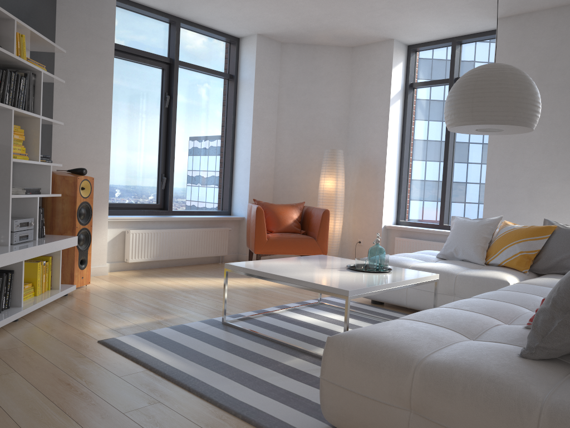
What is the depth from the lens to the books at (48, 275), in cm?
400.2
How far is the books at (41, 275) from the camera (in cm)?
386.7
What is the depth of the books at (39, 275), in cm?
397.5
